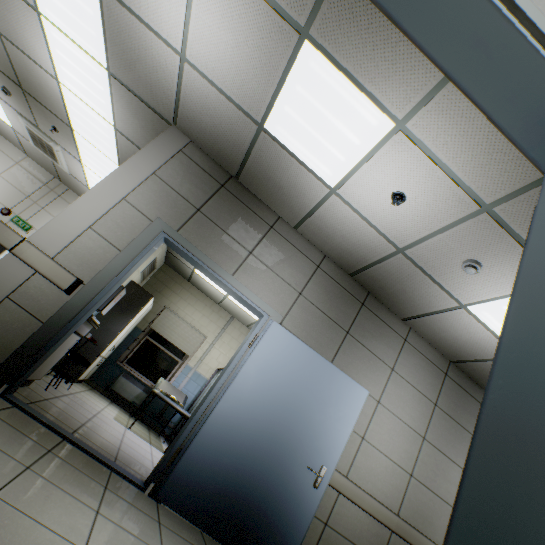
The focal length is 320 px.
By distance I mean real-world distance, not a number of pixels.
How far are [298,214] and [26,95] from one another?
545 cm

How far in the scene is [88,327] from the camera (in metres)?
3.91

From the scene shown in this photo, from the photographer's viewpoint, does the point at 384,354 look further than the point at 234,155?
Yes

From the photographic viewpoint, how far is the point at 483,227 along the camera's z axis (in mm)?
2804

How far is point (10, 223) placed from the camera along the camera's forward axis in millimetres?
7574

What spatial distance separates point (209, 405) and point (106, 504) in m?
1.24

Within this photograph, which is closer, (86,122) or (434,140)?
(434,140)

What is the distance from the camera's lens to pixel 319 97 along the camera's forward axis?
276cm

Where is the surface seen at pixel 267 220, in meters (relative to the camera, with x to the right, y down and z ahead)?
(-0.06, -0.67, 4.22)

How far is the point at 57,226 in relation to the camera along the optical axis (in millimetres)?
3269

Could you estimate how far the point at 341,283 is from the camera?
435cm

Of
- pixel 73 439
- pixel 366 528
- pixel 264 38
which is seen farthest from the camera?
pixel 366 528

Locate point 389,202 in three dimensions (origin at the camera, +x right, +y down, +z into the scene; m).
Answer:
(1.15, -0.68, 3.16)

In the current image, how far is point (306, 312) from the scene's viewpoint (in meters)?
4.03

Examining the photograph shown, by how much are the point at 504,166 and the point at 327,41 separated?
1597 mm

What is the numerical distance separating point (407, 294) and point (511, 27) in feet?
11.2

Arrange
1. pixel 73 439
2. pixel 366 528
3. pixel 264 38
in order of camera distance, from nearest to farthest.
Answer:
pixel 264 38, pixel 73 439, pixel 366 528

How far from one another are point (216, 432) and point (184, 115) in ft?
11.7

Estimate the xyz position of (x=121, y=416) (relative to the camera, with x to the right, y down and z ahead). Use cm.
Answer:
(-289, 277, 607)

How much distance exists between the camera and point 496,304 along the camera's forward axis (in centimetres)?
336

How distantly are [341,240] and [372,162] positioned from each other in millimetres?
1198

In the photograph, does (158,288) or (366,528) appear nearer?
(366,528)

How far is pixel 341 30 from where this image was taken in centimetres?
231
